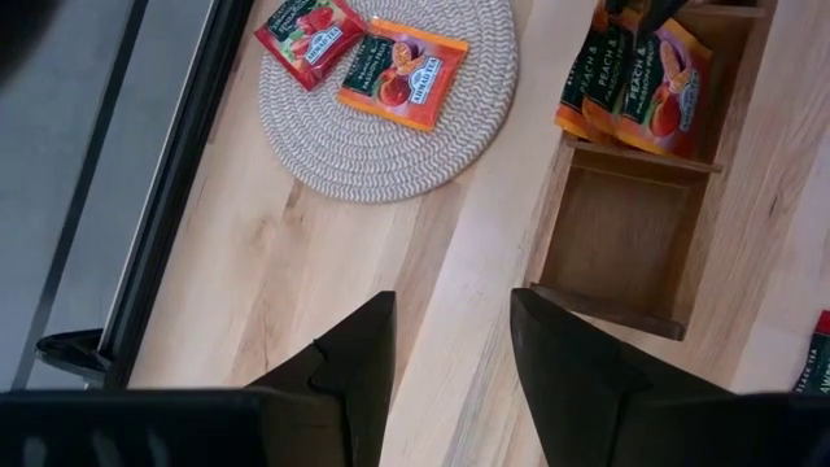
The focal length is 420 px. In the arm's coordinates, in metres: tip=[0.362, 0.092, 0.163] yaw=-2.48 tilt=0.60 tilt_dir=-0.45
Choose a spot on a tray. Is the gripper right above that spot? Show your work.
Tray: pixel (623, 247)
Spot straight below the gripper: (511, 313)
Error right in the picture ≈ 0.066 m
Error up in the picture ≈ 0.037 m
Picture right, in the arm's axes = (cos(yaw), sin(yaw)) = (cos(-2.48), sin(-2.48)) = (-0.789, -0.614)
Picture up, in the arm's axes = (-sin(yaw), cos(yaw)) = (0.614, -0.789)
Move = error right · picture right + error up · picture up = 0.066 · (-0.789, -0.614) + 0.037 · (0.614, -0.789) = (-0.029, -0.070) m
New position = tip + move = (0.362, 0.092) + (-0.029, -0.070) = (0.333, 0.022) m
Distance to move = √((-0.029)² + (-0.070)²) = 0.076 m
Lined up (within 0.02 m)? 0.076 ≥ 0.02, so no
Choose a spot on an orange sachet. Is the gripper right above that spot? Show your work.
Orange sachet: pixel (403, 65)
Spot straight below the gripper: (511, 313)
Error right in the picture ≈ -0.062 m
Error up in the picture ≈ 0.166 m
Picture right, in the arm's axes = (cos(yaw), sin(yaw)) = (cos(-2.48), sin(-2.48)) = (-0.789, -0.614)
Picture up, in the arm's axes = (-sin(yaw), cos(yaw)) = (0.614, -0.789)
Move = error right · picture right + error up · picture up = -0.062 · (-0.789, -0.614) + 0.166 · (0.614, -0.789) = (0.151, -0.093) m
New position = tip + move = (0.362, 0.092) + (0.151, -0.093) = (0.513, -0.001) m
Distance to move = √(0.151² + (-0.093)²) = 0.177 m
Lined up (within 0.02 m)? 0.177 ≥ 0.02, so no
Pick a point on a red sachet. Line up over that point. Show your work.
Red sachet: pixel (309, 31)
Spot straight below the gripper: (511, 313)
Error right in the picture ≈ -0.135 m
Error up in the picture ≈ 0.205 m
Picture right, in the arm's axes = (cos(yaw), sin(yaw)) = (cos(-2.48), sin(-2.48)) = (-0.789, -0.614)
Picture up, in the arm's axes = (-sin(yaw), cos(yaw)) = (0.614, -0.789)
Move = error right · picture right + error up · picture up = -0.135 · (-0.789, -0.614) + 0.205 · (0.614, -0.789) = (0.232, -0.079) m
New position = tip + move = (0.362, 0.092) + (0.232, -0.079) = (0.594, 0.013) m
Distance to move = √(0.232² + (-0.079)²) = 0.245 m
Lined up to begin with (within 0.02 m)? 0.245 ≥ 0.02, so no
